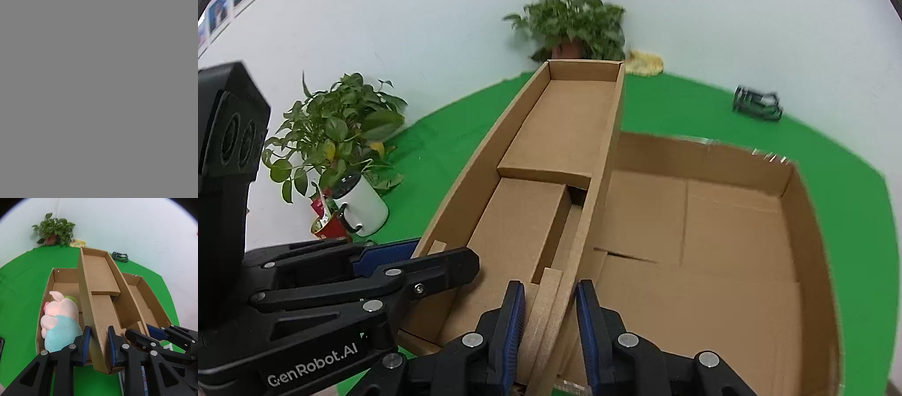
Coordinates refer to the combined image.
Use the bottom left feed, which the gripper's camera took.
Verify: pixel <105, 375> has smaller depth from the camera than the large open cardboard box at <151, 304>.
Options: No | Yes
Yes
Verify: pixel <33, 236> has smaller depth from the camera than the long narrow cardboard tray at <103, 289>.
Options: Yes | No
No
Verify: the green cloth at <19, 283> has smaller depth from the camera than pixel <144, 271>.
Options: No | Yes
Yes
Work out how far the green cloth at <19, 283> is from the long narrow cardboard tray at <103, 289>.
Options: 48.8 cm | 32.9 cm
48.8 cm
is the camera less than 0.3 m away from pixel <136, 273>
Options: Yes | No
No
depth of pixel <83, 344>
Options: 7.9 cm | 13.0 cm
7.9 cm
